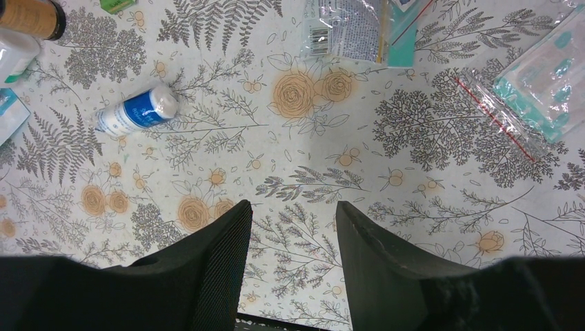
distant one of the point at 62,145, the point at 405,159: point at 62,145
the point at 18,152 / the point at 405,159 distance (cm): 49.2
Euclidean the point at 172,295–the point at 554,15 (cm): 30.0
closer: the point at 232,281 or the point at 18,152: point at 232,281
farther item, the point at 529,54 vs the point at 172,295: point at 529,54
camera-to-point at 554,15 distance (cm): 21.7
